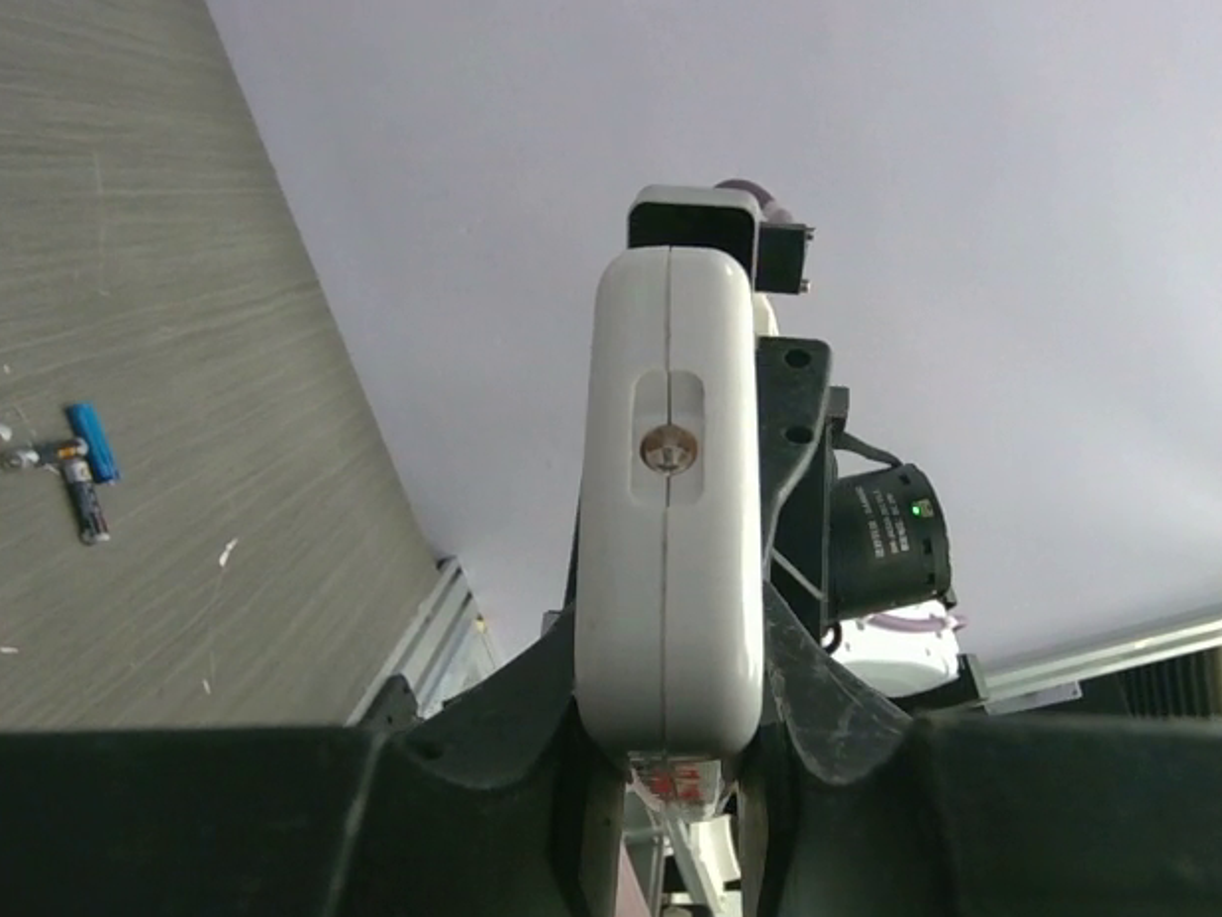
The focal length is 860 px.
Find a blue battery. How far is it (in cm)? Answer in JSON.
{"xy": [82, 414], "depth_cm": 44.2}
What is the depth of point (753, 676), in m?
0.078
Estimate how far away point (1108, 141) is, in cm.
77.1
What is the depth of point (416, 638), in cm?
75.6
